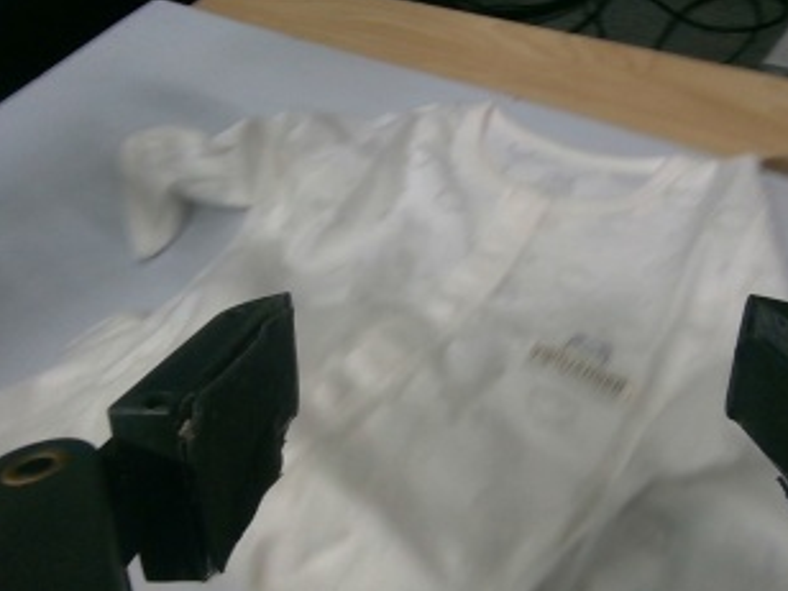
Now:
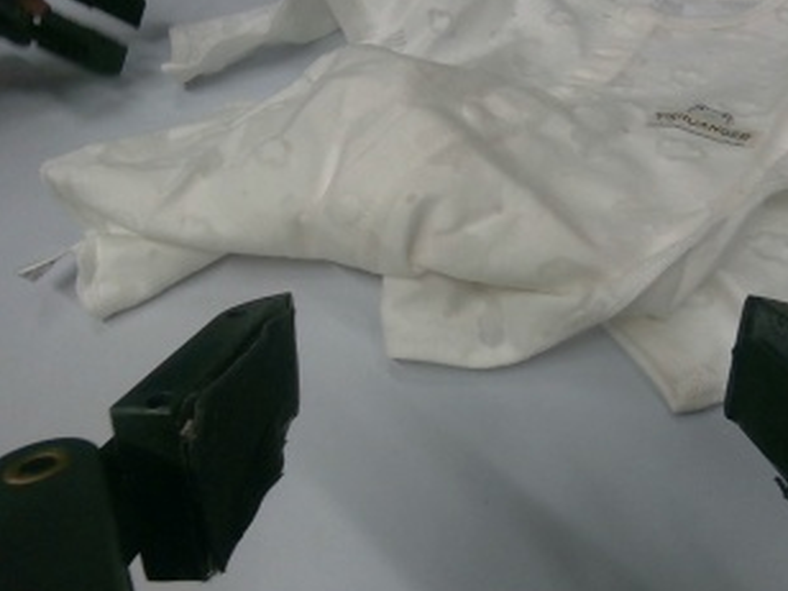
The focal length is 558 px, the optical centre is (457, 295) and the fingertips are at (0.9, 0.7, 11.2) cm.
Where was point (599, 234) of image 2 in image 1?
[451, 552]
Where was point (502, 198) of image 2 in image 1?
[349, 520]
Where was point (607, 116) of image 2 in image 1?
[483, 353]
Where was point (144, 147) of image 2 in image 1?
[7, 409]
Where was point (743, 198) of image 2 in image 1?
[606, 495]
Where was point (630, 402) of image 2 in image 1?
out of view
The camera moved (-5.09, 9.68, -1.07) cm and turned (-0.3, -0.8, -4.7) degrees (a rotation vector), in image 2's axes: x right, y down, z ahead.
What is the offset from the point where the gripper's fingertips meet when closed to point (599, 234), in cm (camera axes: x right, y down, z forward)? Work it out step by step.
Match in image 1: (451, 552)
Lens distortion: small
Without the rotation = (451, 552) rotated by (0.3, 0.8, 4.7) degrees = (438, 547)
Parallax in y = 547 - 234 = 313 px
Pixels from centre = 547 - 295 = 252 px
Depth = (focal length · move down - pixels from centre · move ahead) / parallax = (558 · 9.68 - 252 · (-1.07)) / 313 = (5401.44 - (-269.64)) / 313 = 5671.08 / 313 = 18.1 cm
Right of the camera = (x - centre x) · depth / focal length = (599 - 457) · 18.1 / 558 = 4.6 cm
Down from the camera = (y - centre y) · depth / focal length = (234 - 295) · 18.1 / 558 = -2.0 cm
Offset = (right, down, depth) - fingertips = (4.6, -2.0, 18.1) - (0.9, 0.7, 11.2) = (3.7, -2.7, 6.9) cm
Would the fingertips close on that exact spot? no
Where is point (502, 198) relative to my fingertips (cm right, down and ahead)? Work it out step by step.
Match in image 1: (349, 520)
Lens distortion: small
Without the rotation = (349, 520) rotated by (0.3, 0.8, 4.7) degrees = (339, 507)
Parallax in y = 507 - 198 = 309 px
Pixels from centre = 507 - 295 = 212 px
Depth = (focal length · move down - pixels from centre · move ahead) / parallax = (558 · 9.68 - 212 · (-1.07)) / 309 = (5401.44 - (-226.84)) / 309 = 5628.28 / 309 = 18.2 cm
Right of the camera = (x - centre x) · depth / focal length = (502 - 457) · 18.2 / 558 = 1.5 cm
Down from the camera = (y - centre y) · depth / focal length = (198 - 295) · 18.2 / 558 = -3.2 cm
Offset = (right, down, depth) - fingertips = (1.5, -3.2, 18.2) - (0.9, 0.7, 11.2) = (0.6, -3.9, 7.0) cm
Would the fingertips close on that exact spot? no
